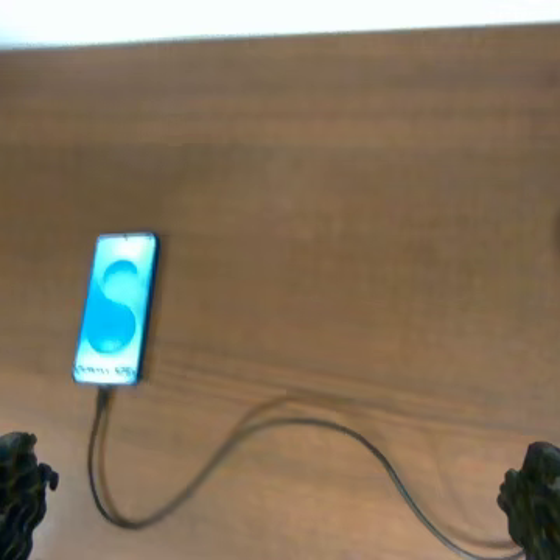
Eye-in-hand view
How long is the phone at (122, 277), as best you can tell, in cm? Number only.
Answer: 15.8
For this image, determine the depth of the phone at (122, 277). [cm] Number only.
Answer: 53.1
